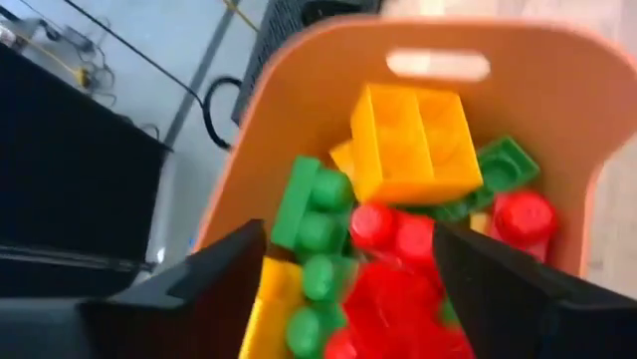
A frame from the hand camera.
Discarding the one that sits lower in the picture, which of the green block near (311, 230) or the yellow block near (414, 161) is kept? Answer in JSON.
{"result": "the yellow block"}
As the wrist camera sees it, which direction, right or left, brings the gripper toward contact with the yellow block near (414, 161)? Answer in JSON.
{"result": "right"}
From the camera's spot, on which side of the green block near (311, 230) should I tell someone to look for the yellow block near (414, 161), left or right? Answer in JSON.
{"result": "right"}
